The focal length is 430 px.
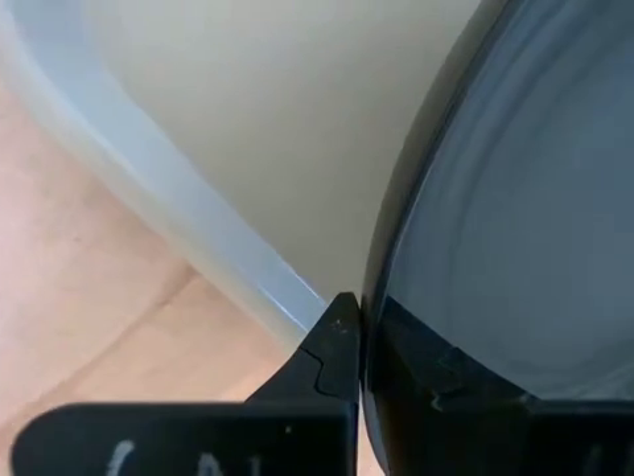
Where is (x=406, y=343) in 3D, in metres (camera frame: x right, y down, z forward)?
(0.016, 0.019, 0.075)

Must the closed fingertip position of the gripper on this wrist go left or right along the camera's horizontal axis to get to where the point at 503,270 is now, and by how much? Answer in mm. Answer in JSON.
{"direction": "right", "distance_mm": 48}

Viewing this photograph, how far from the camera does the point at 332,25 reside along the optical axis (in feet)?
0.502

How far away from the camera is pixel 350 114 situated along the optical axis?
164 millimetres

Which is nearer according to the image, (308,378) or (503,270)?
(308,378)

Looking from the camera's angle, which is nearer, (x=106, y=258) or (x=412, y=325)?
(x=412, y=325)

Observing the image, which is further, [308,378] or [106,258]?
[106,258]

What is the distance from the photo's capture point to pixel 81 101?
127 mm

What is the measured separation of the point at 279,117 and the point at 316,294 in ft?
0.243

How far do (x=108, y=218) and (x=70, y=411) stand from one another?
12.4 centimetres

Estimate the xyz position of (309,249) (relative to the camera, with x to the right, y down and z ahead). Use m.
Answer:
(-0.003, 0.005, 0.175)

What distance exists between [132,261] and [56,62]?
6.7 centimetres

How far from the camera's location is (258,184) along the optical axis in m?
0.161

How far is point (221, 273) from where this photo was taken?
0.529 ft

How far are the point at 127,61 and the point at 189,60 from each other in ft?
0.063

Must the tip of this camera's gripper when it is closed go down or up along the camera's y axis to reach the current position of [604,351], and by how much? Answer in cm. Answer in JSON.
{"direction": "down", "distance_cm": 2.3}

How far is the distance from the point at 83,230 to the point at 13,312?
3.7 cm

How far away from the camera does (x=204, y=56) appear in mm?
143

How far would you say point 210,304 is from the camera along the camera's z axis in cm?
16.5

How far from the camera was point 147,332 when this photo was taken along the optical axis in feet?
0.535

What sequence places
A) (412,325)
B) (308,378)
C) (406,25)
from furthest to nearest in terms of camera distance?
(406,25), (412,325), (308,378)

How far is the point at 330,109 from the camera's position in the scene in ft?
0.530

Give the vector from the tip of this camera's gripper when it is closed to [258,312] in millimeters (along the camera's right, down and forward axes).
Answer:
(-34, 9, 57)

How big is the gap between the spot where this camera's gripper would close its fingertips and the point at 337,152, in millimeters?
79

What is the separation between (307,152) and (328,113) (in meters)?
0.017

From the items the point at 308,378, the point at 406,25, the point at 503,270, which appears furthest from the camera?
the point at 406,25

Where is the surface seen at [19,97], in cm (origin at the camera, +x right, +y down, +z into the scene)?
(-8.9, -4.2, 12.7)
